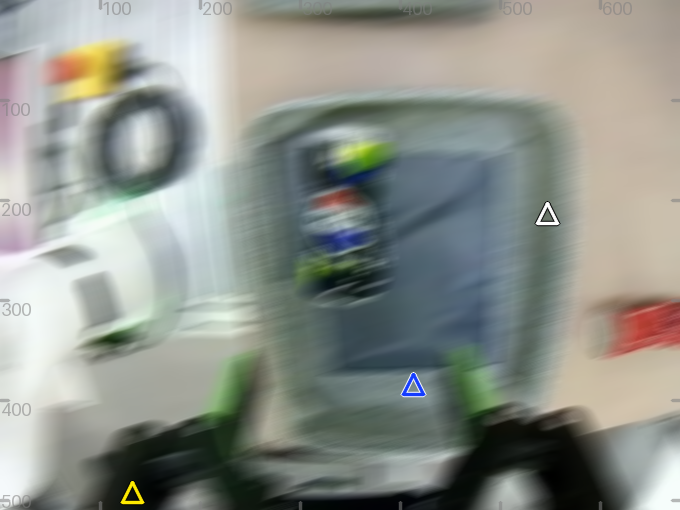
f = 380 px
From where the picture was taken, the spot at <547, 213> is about 26.0 cm away.
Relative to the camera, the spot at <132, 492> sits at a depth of 7.2 cm.
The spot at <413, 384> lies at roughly 35.8 cm from the camera.
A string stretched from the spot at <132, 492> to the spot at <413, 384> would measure 31.7 cm.
